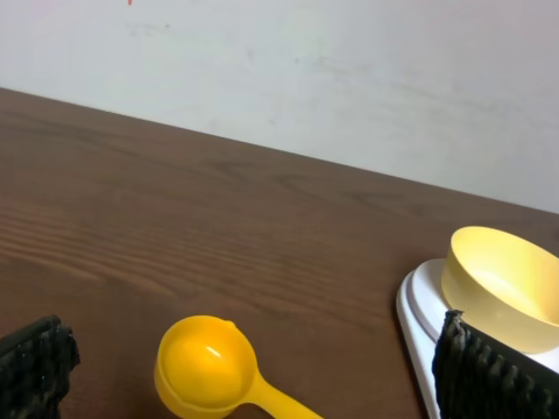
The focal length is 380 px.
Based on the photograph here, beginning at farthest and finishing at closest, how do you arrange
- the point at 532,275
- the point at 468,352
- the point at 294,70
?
the point at 294,70, the point at 532,275, the point at 468,352

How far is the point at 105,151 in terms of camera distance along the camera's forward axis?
47.5cm

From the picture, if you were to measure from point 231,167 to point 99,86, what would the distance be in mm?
246

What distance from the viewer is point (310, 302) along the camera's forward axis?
34.5 centimetres

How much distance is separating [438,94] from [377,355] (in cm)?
42.0

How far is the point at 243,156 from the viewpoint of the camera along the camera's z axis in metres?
0.567

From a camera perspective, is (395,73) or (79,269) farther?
(395,73)

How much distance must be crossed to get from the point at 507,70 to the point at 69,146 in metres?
0.613

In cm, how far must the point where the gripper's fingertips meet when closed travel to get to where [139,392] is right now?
18.3

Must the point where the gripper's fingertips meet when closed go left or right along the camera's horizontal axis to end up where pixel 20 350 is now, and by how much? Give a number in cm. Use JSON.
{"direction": "left", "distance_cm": 4.7}

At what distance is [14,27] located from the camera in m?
0.517

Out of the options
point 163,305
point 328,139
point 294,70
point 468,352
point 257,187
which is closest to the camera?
point 468,352

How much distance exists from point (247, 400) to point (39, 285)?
0.605 ft

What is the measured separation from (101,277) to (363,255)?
27.2 cm

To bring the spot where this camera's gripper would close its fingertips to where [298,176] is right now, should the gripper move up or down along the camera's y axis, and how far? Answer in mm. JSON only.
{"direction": "up", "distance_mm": 82}

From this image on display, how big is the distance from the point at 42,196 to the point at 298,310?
0.281m

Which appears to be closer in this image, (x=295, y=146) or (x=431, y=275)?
(x=431, y=275)

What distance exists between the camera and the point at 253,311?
31.8 centimetres

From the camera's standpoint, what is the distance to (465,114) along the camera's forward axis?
1.939 ft

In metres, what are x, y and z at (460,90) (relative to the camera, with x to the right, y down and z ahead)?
(0.266, -0.176, 0.571)

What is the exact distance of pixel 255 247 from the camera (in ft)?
1.286

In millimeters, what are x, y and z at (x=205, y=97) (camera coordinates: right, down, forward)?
(-113, -171, 570)

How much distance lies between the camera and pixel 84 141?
1.590 feet

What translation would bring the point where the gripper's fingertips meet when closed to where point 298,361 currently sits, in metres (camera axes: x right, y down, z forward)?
(0.021, 0.082, 0.193)

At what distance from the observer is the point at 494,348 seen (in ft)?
0.266

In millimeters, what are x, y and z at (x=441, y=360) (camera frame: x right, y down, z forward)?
(42, 39, 100)

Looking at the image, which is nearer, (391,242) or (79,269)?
(79,269)
